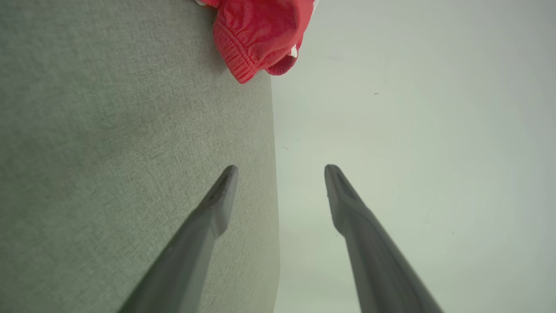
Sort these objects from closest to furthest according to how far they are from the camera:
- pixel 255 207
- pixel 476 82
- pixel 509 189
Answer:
1. pixel 255 207
2. pixel 476 82
3. pixel 509 189

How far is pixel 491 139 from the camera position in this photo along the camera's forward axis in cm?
51.4

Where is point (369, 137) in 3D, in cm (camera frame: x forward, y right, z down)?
(54.2, 23.8, -7.6)

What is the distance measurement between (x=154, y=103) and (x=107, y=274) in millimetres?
104

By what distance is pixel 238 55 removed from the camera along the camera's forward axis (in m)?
0.154

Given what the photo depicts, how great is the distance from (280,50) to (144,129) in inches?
4.28

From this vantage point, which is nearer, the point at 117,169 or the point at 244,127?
the point at 117,169

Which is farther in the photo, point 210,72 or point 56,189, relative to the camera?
point 210,72

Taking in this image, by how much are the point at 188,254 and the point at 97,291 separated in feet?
0.300

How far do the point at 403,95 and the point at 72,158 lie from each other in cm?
62.1

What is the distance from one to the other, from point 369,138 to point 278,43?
0.461 m

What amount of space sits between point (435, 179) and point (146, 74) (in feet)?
2.242

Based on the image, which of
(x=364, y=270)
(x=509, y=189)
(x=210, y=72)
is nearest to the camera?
(x=364, y=270)

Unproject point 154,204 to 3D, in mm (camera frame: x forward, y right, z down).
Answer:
(140, -83, 26)

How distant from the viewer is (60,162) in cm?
8.9

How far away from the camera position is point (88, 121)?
9.7 centimetres

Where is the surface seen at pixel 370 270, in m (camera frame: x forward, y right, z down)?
(0.063, 0.028, 0.032)

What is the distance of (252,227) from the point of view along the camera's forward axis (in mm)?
338

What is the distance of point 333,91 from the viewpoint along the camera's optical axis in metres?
0.534

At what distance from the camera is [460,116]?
519 millimetres

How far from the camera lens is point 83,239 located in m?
0.100

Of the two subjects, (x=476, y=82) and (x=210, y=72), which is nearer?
(x=210, y=72)

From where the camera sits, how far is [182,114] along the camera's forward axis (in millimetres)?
158
